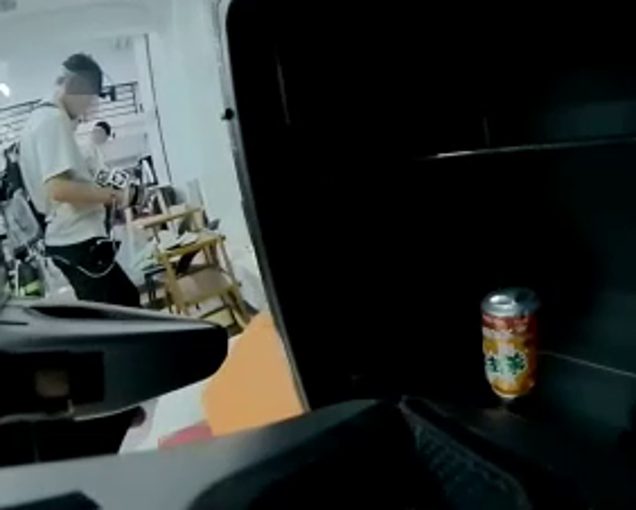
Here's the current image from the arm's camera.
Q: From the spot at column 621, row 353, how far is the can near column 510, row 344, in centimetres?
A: The distance is about 15.6 cm.
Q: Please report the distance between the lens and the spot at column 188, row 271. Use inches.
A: I'd estimate 74.3 in.
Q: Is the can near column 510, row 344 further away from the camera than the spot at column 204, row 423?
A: Nope
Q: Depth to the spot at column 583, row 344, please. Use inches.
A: The spot at column 583, row 344 sits about 13.0 in away.
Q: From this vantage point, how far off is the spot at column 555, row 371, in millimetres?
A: Close to 369 mm.
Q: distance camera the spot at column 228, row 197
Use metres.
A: I'd say 2.548 m.
